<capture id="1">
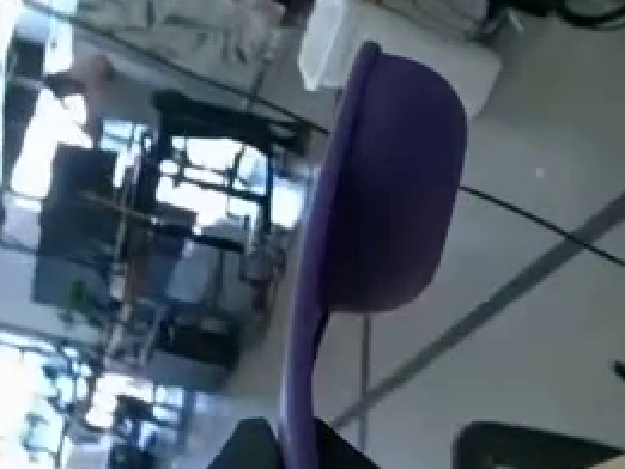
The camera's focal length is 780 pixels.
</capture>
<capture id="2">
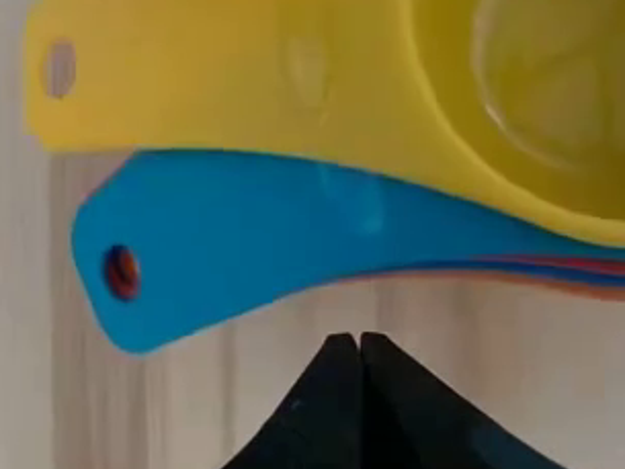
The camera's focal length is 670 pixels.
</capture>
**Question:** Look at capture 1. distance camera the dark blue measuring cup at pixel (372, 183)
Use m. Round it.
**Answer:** 0.1

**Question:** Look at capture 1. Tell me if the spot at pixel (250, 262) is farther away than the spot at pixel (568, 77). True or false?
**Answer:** True

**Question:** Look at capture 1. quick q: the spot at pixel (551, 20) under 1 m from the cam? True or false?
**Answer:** False

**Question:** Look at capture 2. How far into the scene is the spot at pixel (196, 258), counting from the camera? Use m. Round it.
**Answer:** 0.1

